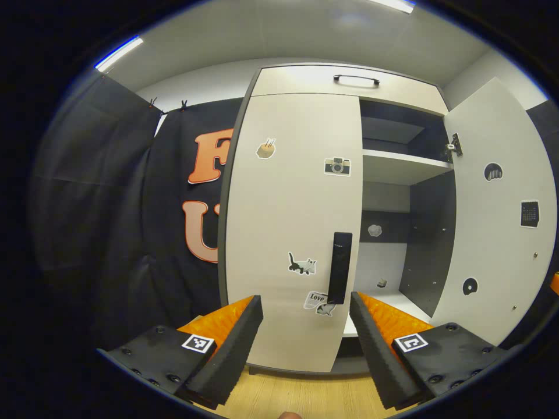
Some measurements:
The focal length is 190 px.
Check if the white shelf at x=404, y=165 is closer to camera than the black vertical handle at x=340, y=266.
no
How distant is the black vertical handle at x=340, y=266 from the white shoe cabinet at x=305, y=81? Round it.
49 cm
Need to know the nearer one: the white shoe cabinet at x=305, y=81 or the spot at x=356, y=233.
the spot at x=356, y=233
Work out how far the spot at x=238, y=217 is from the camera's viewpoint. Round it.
37 cm
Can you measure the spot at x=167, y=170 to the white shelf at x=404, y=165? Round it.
114 cm
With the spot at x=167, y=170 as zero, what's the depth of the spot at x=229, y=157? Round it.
-56 cm
